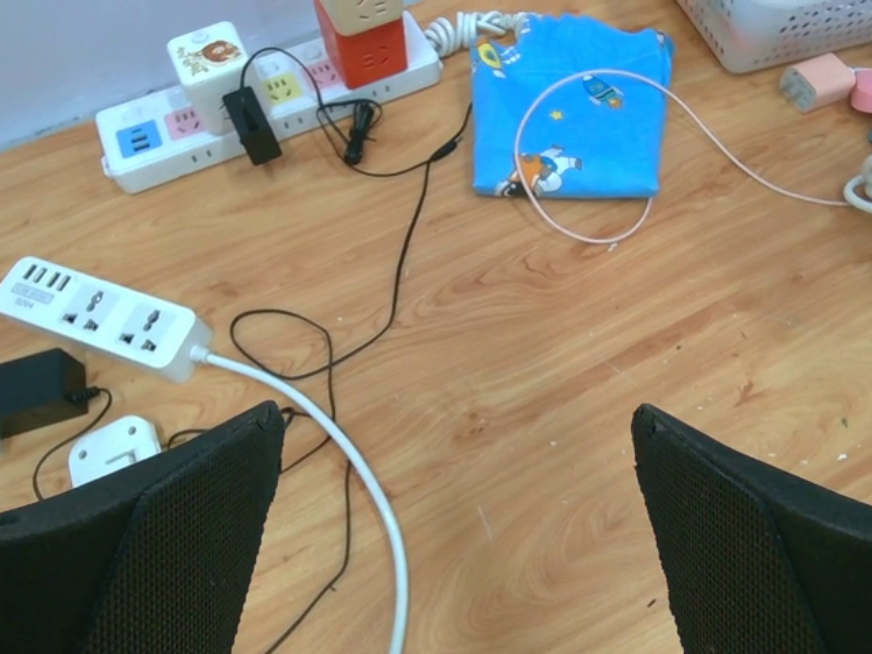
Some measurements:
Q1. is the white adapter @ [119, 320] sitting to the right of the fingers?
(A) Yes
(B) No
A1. B

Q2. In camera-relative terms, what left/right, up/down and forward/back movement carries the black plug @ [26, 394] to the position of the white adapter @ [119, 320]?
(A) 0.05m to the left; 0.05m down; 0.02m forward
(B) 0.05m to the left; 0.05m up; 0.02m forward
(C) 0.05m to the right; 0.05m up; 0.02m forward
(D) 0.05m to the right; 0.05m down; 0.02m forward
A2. C

